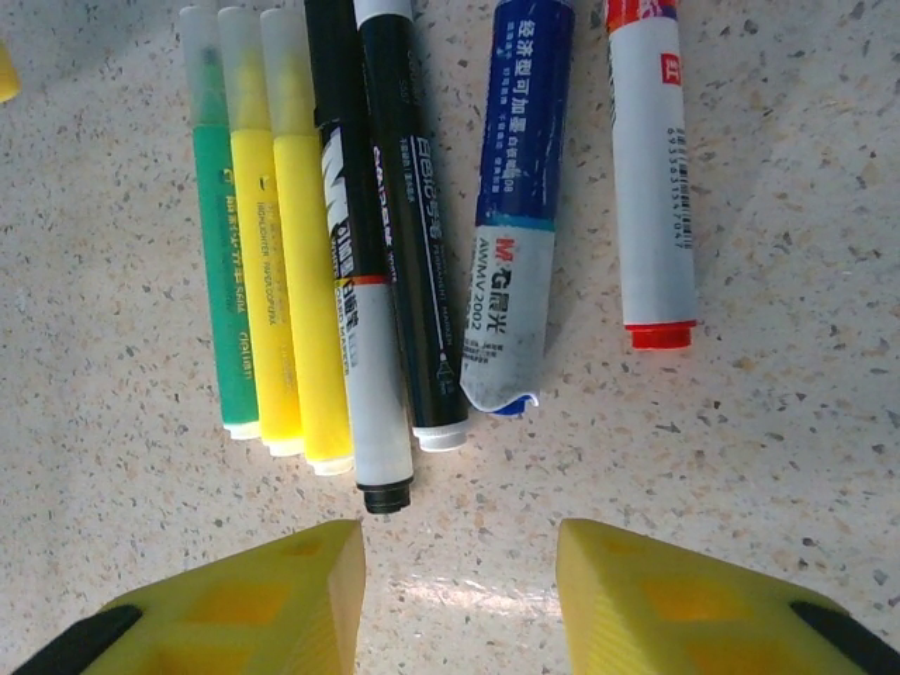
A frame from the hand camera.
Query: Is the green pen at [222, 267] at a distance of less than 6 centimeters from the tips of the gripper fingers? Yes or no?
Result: No
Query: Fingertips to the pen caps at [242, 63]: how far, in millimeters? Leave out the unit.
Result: 151
